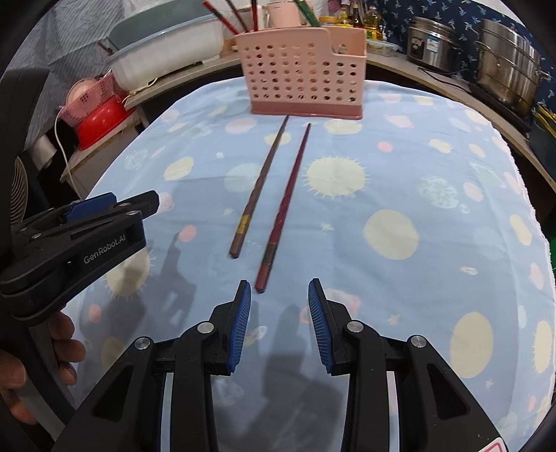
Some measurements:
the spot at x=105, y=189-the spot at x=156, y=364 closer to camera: the spot at x=156, y=364
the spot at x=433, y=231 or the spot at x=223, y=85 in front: the spot at x=433, y=231
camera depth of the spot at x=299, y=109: 29.4 centimeters
